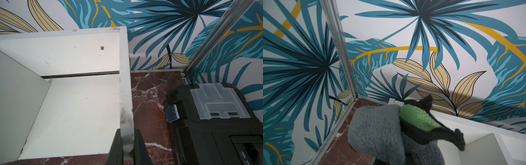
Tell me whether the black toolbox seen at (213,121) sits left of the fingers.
No.
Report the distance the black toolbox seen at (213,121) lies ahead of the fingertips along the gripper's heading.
For the fingertips to be even with the black toolbox seen at (213,121), the arm must advance 10.9 centimetres.
